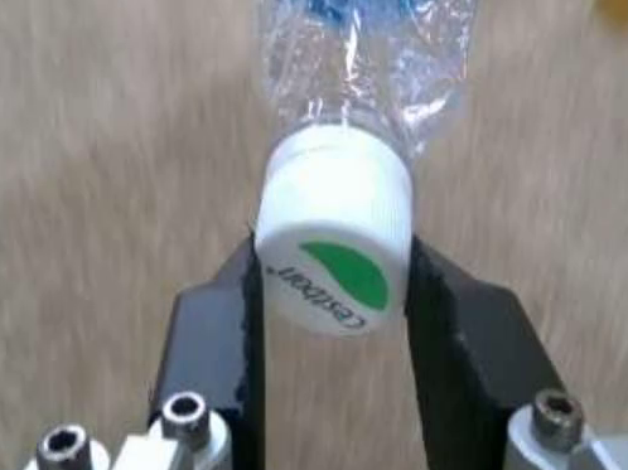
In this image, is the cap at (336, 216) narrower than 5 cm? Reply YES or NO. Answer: YES
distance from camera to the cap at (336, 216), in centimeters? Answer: The depth is 11.3 cm.
